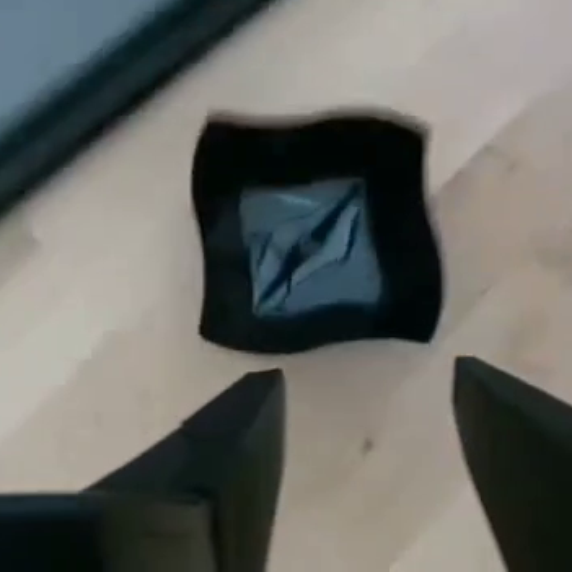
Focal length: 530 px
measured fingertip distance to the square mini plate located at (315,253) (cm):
12.2
